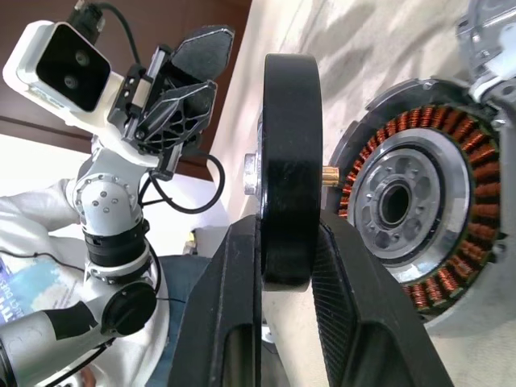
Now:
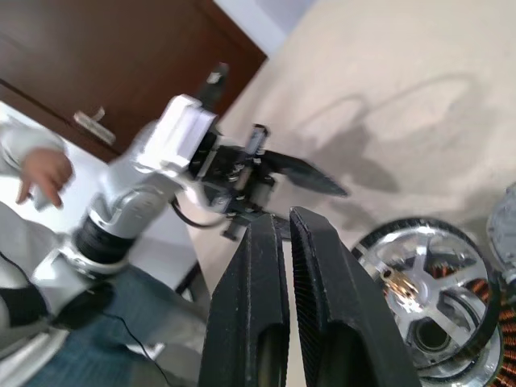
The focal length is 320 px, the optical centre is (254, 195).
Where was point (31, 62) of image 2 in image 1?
hidden
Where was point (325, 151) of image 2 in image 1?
hidden
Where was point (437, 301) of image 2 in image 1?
moved
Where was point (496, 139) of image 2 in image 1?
out of view
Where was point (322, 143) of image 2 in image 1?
hidden
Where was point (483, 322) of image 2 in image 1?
moved
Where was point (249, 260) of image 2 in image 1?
on the gripper
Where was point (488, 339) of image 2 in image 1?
moved
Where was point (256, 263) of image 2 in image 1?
on the gripper
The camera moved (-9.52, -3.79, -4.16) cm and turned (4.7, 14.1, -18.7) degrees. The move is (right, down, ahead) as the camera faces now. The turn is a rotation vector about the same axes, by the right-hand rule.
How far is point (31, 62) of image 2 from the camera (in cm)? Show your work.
Match in image 1: hidden, so can't triangulate
Estimated depth ≈ 93.7 cm
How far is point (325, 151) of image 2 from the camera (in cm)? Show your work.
Match in image 1: hidden, so can't triangulate
Estimated depth ≈ 35.7 cm
